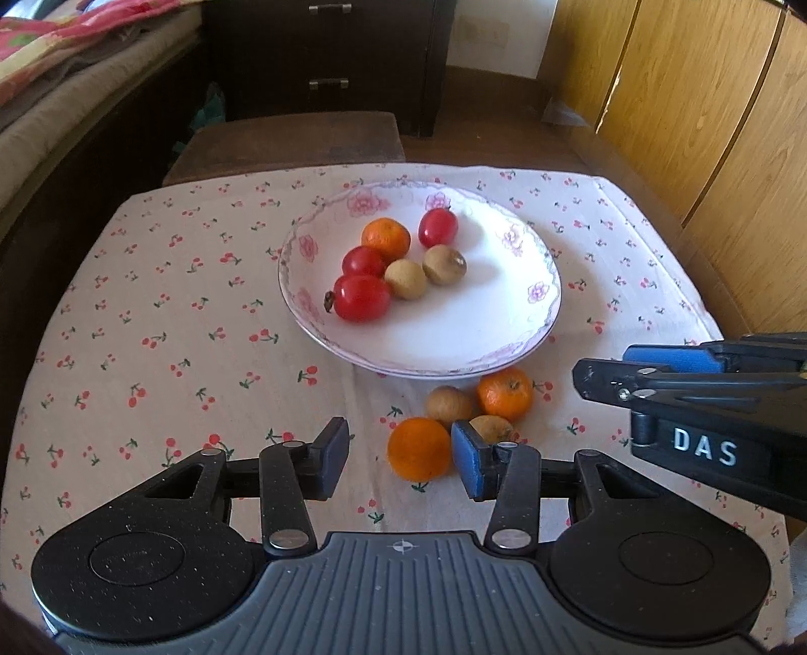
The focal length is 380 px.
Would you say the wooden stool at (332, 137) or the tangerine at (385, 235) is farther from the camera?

the wooden stool

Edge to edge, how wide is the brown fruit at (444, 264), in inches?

roughly 1.1 inches

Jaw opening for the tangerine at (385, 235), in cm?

roughly 3.4 centimeters

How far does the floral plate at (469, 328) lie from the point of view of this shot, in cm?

roughly 23.8 centimeters

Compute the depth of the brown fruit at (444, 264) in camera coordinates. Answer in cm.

roughly 24.1 centimeters

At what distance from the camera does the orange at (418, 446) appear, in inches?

roughly 6.6 inches

